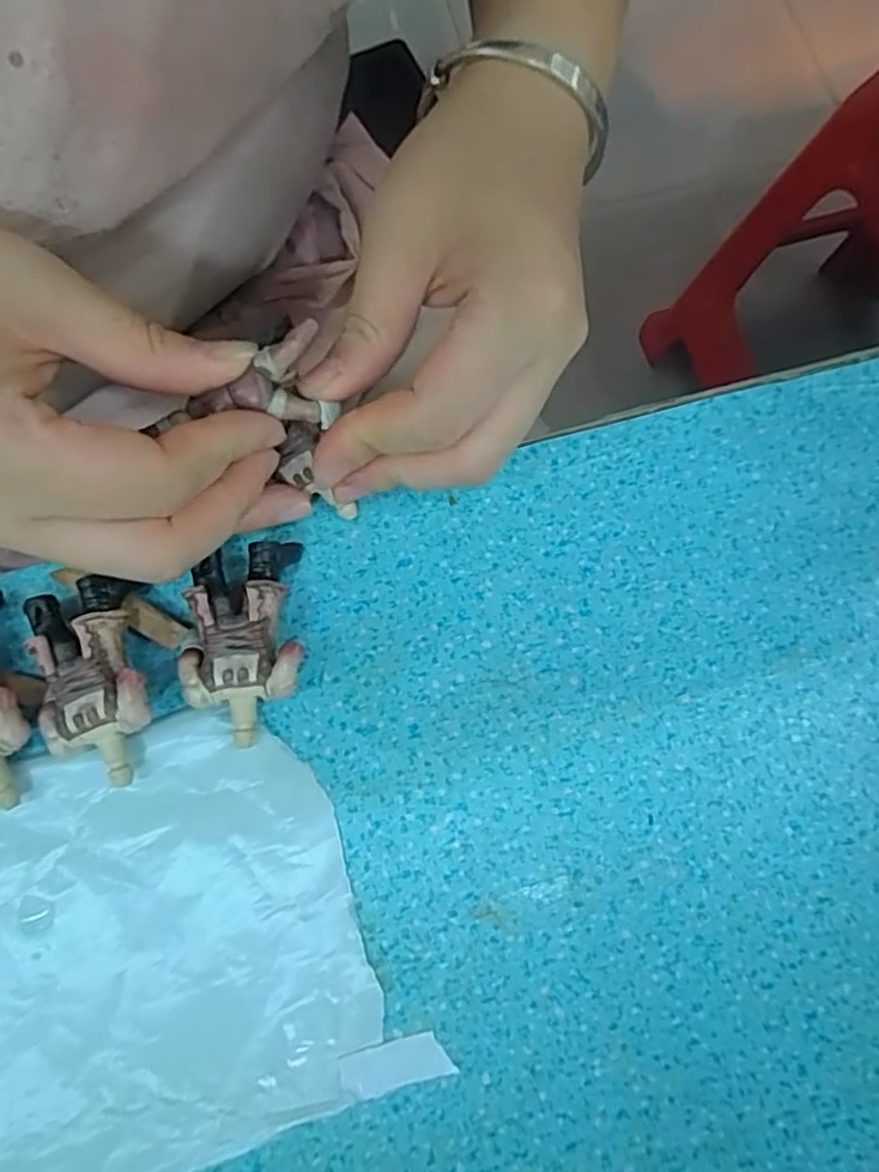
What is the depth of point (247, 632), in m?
0.200
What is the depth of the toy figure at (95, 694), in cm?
20.3
